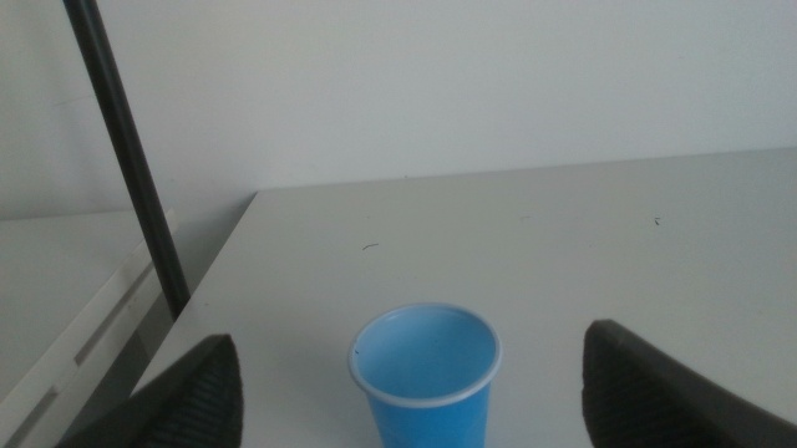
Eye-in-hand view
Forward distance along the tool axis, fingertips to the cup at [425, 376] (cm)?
Roughly 17.6 centimeters.

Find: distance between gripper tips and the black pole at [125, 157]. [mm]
409 millimeters, roughly.

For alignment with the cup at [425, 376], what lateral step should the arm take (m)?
Roughly 0.012 meters to the right for the cup at [425, 376].

